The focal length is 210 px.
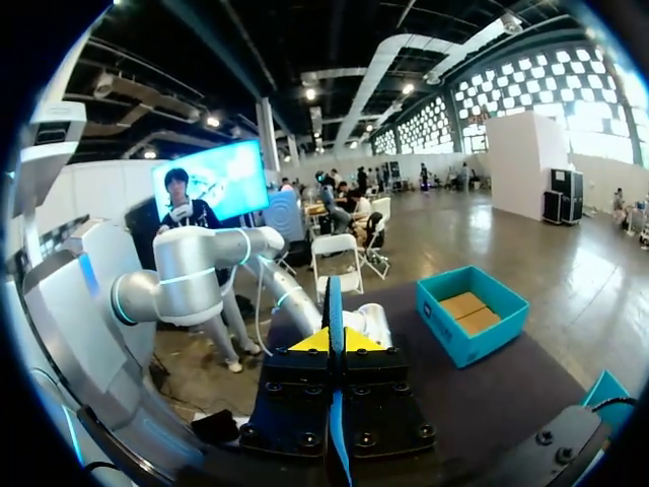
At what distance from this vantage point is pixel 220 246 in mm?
406

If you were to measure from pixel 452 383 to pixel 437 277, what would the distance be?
17.40 inches

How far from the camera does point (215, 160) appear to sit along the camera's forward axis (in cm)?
149.4

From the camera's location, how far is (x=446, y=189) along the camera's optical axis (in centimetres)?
725.7

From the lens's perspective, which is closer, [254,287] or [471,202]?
[254,287]

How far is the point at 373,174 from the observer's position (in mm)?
7377

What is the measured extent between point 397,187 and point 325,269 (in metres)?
5.57

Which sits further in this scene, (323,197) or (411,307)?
(323,197)

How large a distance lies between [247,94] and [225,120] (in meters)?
1.11

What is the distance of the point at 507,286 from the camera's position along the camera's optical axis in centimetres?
187.8

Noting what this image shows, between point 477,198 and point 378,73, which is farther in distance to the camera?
point 477,198

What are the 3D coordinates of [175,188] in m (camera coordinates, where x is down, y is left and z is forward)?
(-0.485, 1.291, 1.280)

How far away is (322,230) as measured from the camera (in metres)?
4.47

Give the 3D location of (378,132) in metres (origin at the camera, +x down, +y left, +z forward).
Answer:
(-4.437, -1.511, 7.146)

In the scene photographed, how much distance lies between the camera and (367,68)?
4363 millimetres

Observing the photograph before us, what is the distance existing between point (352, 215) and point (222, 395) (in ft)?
9.81

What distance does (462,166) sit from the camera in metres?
6.55

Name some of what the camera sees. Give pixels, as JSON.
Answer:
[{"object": "insole", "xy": [333, 314]}]
